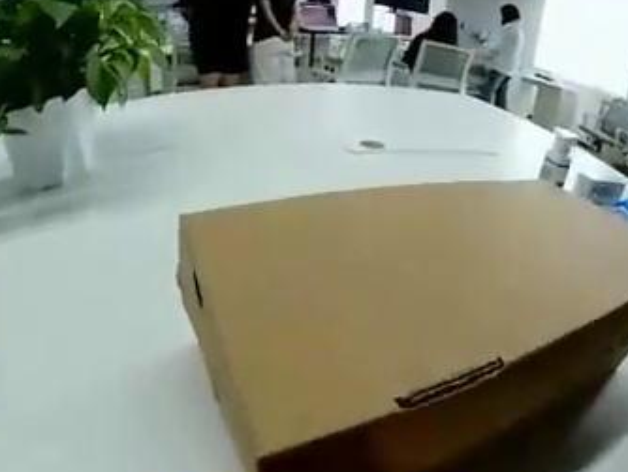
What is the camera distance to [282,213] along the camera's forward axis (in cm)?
20.0

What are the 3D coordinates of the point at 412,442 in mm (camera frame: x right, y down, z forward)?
(31, 62, 107)

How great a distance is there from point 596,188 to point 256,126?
1.836ft

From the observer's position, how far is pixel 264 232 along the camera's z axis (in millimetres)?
183

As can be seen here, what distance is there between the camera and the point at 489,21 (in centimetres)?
537.4

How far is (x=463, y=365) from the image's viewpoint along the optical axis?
0.111 meters

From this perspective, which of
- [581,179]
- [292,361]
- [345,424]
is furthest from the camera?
[581,179]

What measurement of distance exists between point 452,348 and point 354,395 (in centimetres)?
3.8

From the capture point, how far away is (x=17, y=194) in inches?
18.76

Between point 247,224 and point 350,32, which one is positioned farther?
point 350,32

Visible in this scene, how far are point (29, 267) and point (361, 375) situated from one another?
0.364 metres

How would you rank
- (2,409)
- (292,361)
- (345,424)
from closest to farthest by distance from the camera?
(345,424), (292,361), (2,409)

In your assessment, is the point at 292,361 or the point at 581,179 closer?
the point at 292,361

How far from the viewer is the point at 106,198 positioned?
0.443m

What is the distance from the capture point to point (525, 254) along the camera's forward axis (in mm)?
176

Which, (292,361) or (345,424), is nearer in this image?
(345,424)

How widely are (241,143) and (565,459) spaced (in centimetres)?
57.5

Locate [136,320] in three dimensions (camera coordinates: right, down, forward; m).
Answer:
(-0.132, 0.058, 0.268)

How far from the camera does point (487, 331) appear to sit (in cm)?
12.5

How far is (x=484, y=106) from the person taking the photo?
3.751 ft

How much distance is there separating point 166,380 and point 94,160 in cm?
48.3

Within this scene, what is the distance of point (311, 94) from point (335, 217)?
84.9cm

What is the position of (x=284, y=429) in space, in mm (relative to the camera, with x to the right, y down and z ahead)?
(-8, 49, 92)
